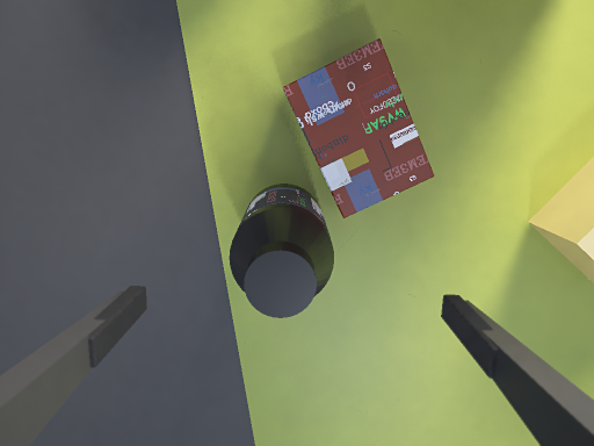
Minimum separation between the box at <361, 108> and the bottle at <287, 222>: 1.0cm
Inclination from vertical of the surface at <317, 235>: 31°
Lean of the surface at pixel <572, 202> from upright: 0°
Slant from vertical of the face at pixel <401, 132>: 90°
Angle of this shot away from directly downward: 15°
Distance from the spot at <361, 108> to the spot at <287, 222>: 8.4cm
